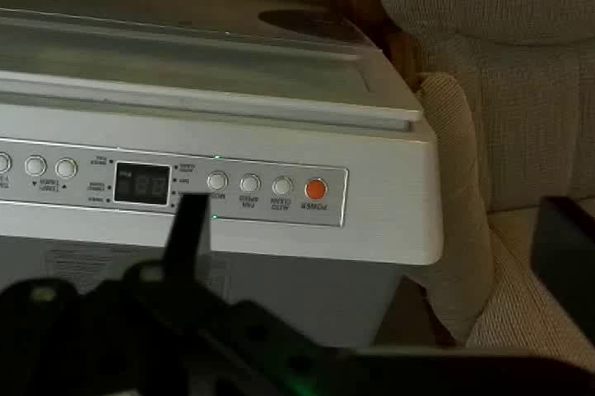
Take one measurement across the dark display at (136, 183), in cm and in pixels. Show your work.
Actual size ≈ 4.1 cm
Endpoints: (115, 181), (169, 186)
Apparent size = √((169 - 115)² + (186 - 181)²) = 54 px
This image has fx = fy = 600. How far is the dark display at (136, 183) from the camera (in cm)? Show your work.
Distance = focal length × actual size / apparent size = 600 × 4.1 / 54 = 45.6 cm
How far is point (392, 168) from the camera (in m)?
0.48
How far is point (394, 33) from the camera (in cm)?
89.2
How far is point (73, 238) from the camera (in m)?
0.46
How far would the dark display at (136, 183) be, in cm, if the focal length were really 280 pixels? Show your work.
Distance = focal length × actual size / apparent size = 280 × 4.1 / 54 = 21.3 cm
